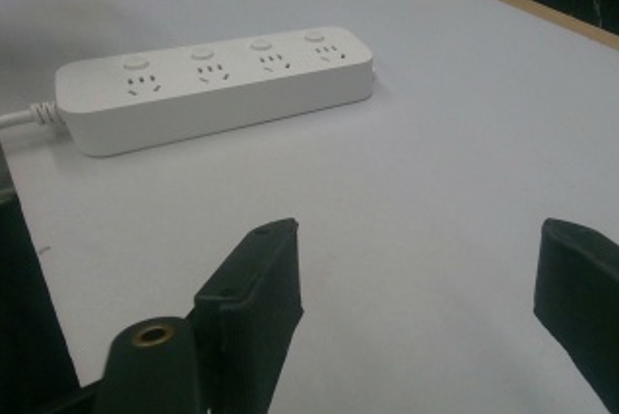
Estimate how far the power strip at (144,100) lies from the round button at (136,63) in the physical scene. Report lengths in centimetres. 4.6
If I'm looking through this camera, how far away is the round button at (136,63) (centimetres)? 27.5
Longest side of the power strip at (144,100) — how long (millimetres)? 196
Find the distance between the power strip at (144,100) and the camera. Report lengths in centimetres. 24.8
